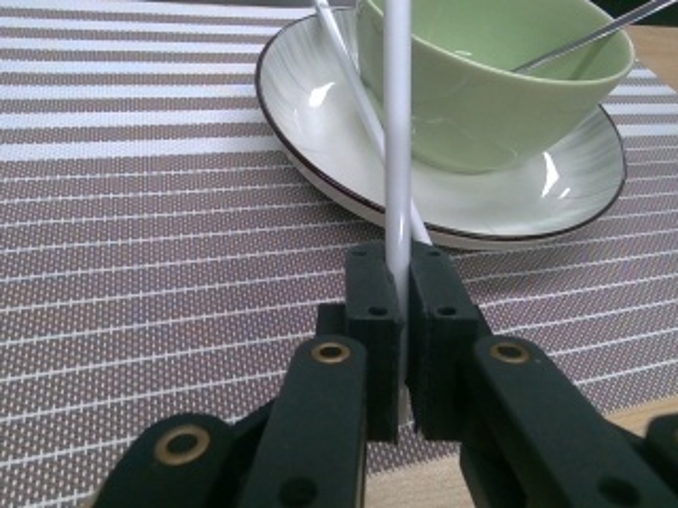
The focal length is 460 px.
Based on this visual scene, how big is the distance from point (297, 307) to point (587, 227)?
15.3cm

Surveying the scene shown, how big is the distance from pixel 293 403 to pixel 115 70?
246 mm

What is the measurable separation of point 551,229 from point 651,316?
6.0 cm

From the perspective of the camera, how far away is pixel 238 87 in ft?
0.83

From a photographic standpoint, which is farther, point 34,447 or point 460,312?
point 34,447

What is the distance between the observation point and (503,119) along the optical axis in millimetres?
174

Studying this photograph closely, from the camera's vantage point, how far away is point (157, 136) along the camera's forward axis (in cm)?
21.9

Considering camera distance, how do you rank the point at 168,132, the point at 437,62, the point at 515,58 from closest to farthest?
the point at 437,62 → the point at 168,132 → the point at 515,58

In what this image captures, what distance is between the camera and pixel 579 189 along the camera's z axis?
215 millimetres

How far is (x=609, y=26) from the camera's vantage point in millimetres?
199

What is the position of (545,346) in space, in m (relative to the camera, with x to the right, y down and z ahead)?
(0.081, 0.036, 0.179)

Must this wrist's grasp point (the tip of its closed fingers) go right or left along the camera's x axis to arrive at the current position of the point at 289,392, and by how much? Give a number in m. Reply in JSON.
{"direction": "left", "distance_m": 0.018}

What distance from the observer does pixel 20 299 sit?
158 mm

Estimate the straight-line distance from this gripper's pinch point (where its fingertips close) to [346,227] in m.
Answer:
0.09

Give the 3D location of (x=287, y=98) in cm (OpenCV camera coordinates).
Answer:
(-2.6, -7.7, 22.6)

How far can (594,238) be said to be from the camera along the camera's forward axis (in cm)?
22.1

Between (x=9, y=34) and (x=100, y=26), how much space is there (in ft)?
0.15

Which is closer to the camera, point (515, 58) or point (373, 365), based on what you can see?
point (373, 365)

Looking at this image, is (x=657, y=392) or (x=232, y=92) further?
(x=232, y=92)

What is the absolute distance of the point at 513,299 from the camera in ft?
0.62

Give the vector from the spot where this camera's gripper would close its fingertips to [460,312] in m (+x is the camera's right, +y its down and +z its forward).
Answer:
(0.009, 0.002, -0.035)

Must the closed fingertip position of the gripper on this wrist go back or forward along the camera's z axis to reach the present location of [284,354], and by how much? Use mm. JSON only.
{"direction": "forward", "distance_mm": 47}

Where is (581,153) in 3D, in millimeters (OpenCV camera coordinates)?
(124, -52, 232)

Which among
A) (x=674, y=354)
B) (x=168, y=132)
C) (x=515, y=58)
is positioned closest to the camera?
(x=674, y=354)

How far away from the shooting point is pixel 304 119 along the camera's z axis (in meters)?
0.23

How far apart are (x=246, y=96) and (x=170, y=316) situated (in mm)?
138

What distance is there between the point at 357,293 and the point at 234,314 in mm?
92
